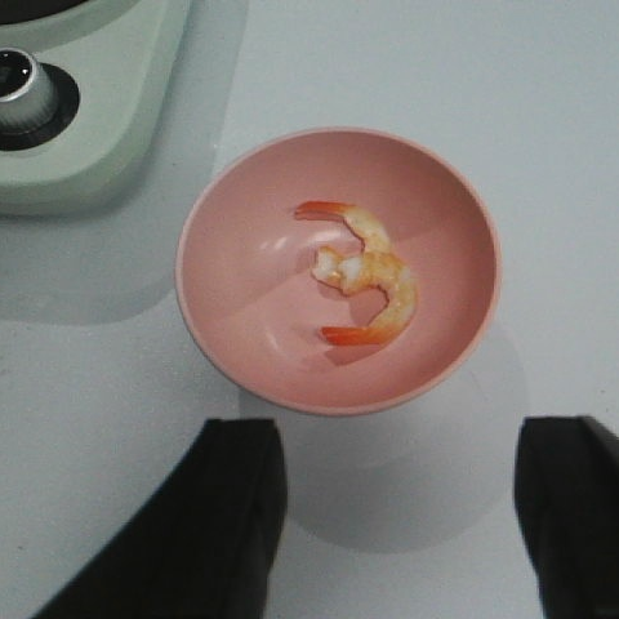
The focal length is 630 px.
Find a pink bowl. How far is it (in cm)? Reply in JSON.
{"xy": [255, 308], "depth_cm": 30.7}
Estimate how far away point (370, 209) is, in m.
0.32
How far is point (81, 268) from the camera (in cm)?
32.7
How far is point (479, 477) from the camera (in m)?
0.29
